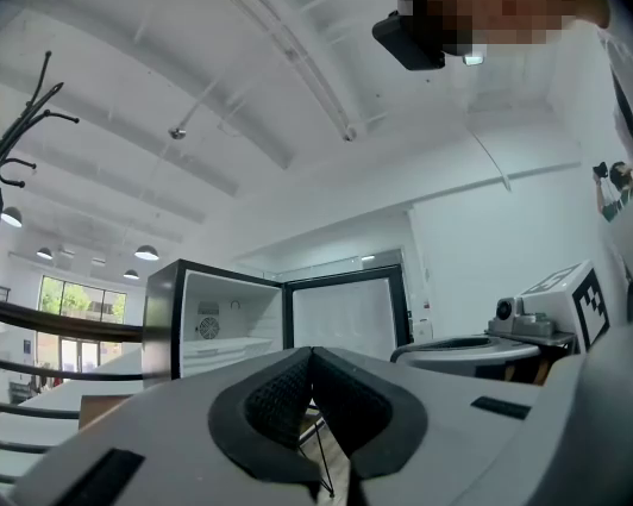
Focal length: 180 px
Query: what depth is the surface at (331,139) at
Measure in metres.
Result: 3.185
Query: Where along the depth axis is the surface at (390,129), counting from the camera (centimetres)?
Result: 286.7
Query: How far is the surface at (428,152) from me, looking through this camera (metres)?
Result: 2.420
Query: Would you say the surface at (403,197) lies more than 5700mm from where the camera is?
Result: Nope
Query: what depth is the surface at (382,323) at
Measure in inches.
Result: 25.8
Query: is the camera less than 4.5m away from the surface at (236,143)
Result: Yep
